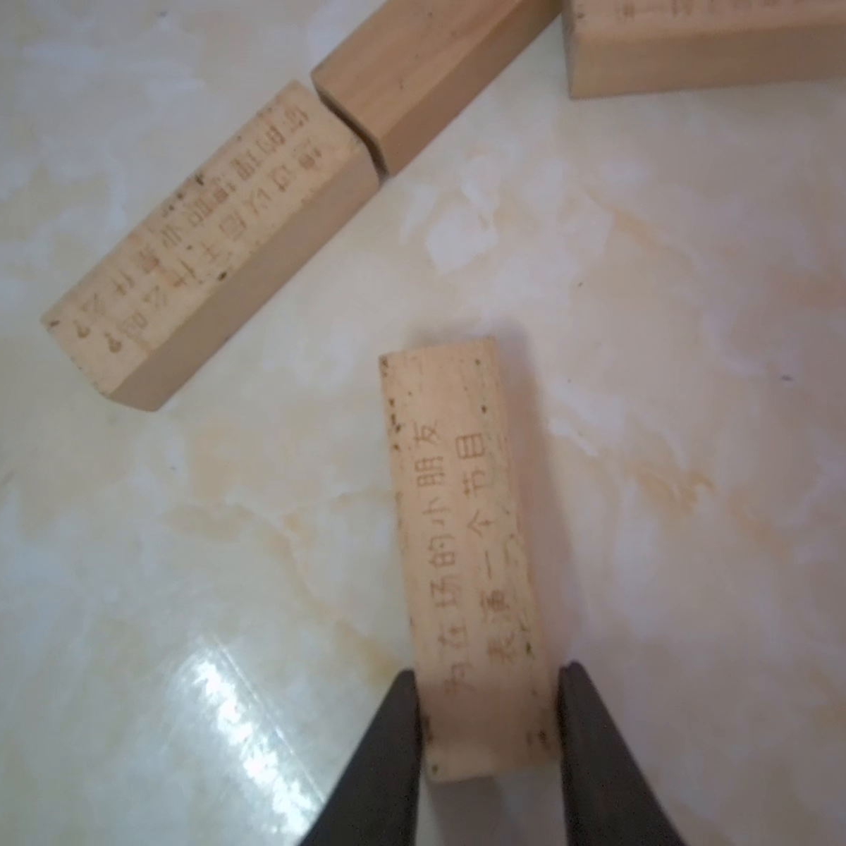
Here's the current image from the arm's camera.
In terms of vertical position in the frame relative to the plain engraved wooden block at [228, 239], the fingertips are further down.
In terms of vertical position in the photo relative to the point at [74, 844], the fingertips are further up.
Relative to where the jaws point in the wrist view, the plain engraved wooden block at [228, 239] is 7.5 cm up.
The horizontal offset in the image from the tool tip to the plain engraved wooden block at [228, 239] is 5.7 cm to the left.
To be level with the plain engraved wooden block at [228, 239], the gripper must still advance 4.7 cm.
